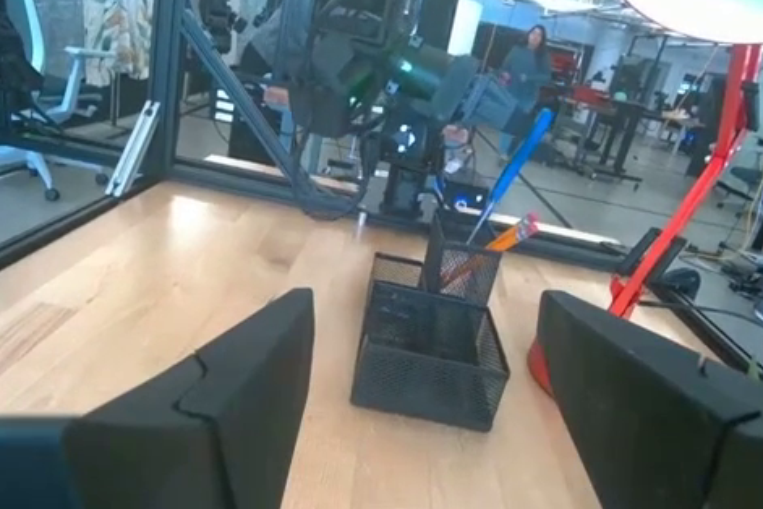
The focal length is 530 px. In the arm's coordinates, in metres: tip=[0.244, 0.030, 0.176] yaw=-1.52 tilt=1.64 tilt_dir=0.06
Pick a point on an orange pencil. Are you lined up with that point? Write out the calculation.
Orange pencil: at (501, 239)
Going straight down, the gripper lands: below the picture
Offset right in the picture ≈ 0.113 m
Offset up in the picture ≈ 0.321 m
Picture right, in the arm's axes = (cos(yaw), sin(yaw)) = (cos(-1.52), sin(-1.52)) = (0.051, -0.999)
Picture up, in the arm's axes = (-sin(yaw), cos(yaw)) = (0.999, 0.051)
Move = offset right × picture right + offset up × picture up = 0.113 × (0.051, -0.999) + 0.321 × (0.999, 0.051) = (0.326, -0.097) m
Goal = tip + move = (0.244, 0.030) + (0.326, -0.097) = (0.570, -0.067) m
Distance to move = √(0.326² + (-0.097)²) = 0.340 m
Lined up (within 0.02 m)? 0.340 ≥ 0.02, so no
